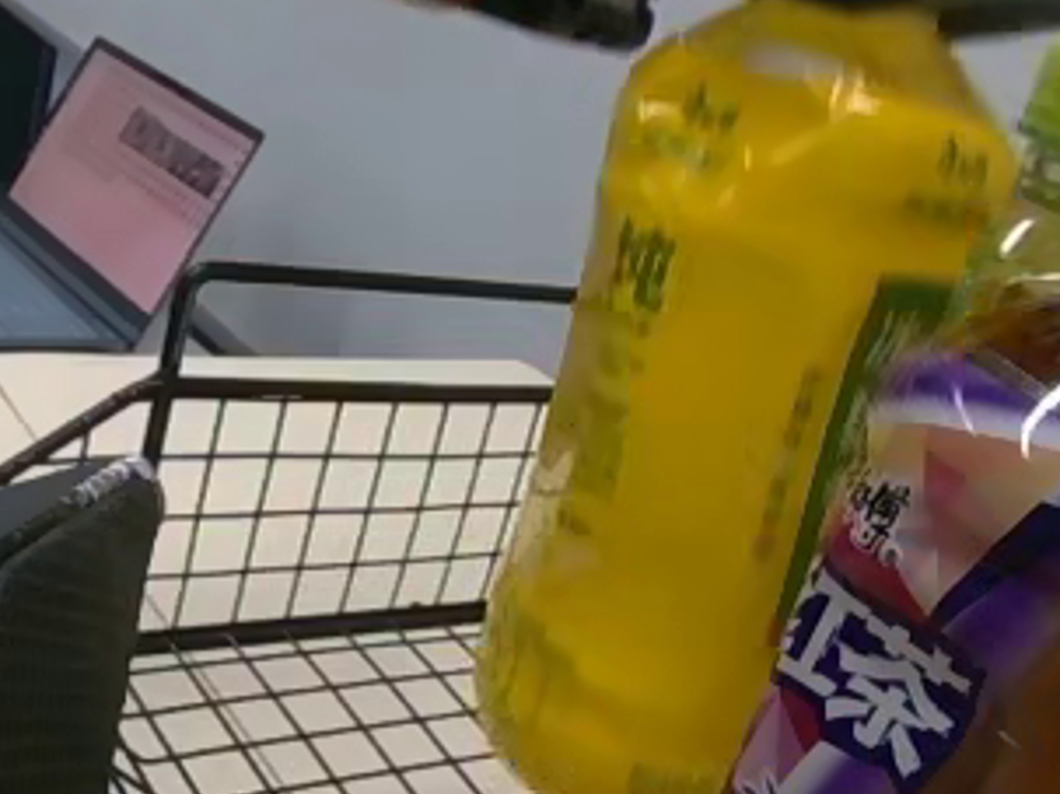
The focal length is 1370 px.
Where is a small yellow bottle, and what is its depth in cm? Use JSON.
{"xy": [809, 166], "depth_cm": 18.7}
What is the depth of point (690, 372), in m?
0.201
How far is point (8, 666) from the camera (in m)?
0.073
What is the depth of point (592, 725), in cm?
22.5
